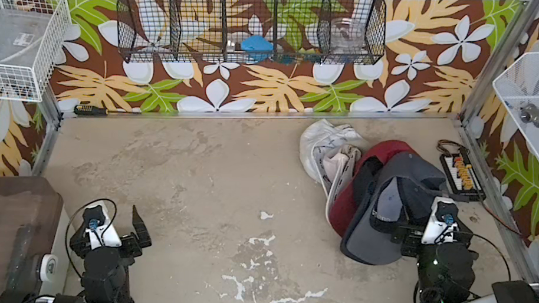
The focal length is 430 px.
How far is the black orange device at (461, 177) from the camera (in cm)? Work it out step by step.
Real size ≈ 13.5 cm
Endpoints: (452, 152), (470, 202)
Apparent size = √((470 − 452)² + (202 − 152)²) = 53 px
Depth = focal length × real size ÷ apparent size = 430 × 13.5 ÷ 53 = 109.5 cm
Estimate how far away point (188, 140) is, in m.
1.18
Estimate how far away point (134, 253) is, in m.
0.83
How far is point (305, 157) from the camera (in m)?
1.06
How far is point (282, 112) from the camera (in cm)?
127.6
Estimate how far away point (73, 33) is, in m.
1.07
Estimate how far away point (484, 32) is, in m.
1.07
